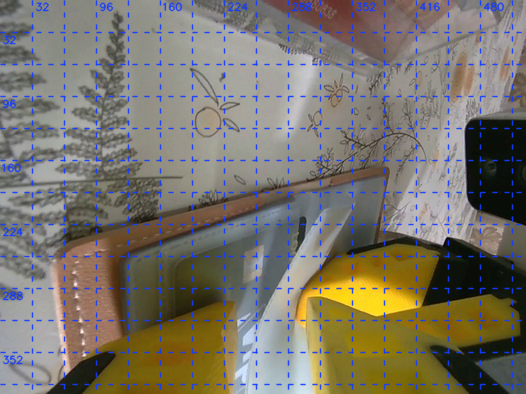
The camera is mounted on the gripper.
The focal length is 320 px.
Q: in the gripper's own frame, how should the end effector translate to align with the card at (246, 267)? 0.3 in to the left, then 0.3 in up
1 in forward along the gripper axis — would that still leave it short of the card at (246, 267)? no
